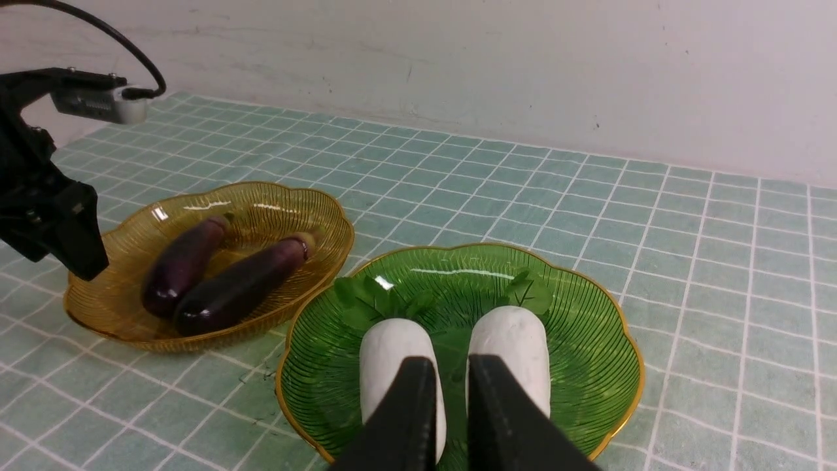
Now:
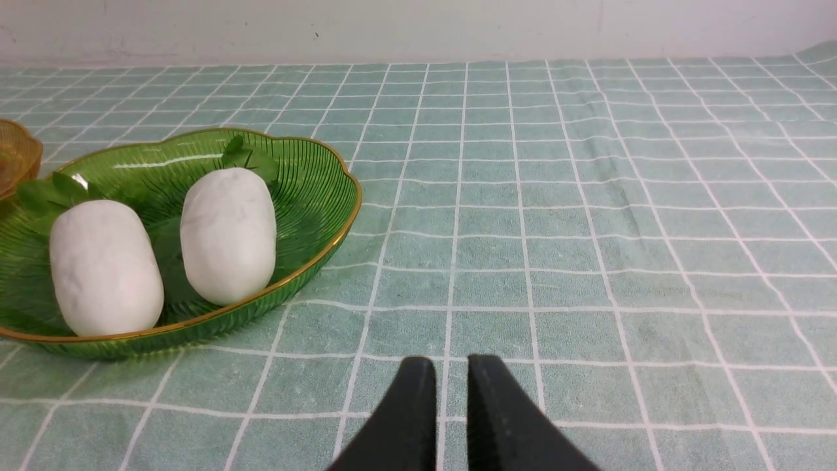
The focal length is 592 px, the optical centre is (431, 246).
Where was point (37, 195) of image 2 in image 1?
[349, 290]
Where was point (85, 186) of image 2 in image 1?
[387, 290]
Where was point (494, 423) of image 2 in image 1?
on the gripper
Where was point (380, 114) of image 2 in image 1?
[655, 234]
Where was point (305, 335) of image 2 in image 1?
out of view
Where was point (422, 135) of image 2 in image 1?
[702, 274]
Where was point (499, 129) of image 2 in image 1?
[796, 287]
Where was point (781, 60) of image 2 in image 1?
out of view
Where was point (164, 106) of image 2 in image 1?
[446, 184]
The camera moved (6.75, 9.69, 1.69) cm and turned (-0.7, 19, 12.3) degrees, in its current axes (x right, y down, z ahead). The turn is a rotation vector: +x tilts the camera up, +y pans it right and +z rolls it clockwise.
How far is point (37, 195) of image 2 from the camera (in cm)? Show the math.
Same point in image 1: (349, 290)
Lens distortion: small
With the camera's turn undone = (349, 290) rotated by (0.7, -19, -12.3) degrees = (145, 328)
Parallax in y = 328 - 195 = 133 px
Pixels from centre = 328 - 246 = 82 px
Depth = (focal length * move down - pixels from centre * move ahead) / parallax = (592 * 9.69 - 82 * 1.69) / 133 = (5736.48 - 138.58) / 133 = 5597.9 / 133 = 42.1 cm
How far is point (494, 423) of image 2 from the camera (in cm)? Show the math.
Same point in image 1: it moves with the camera, so can't triangulate
Depth by eye: about 8.8 cm
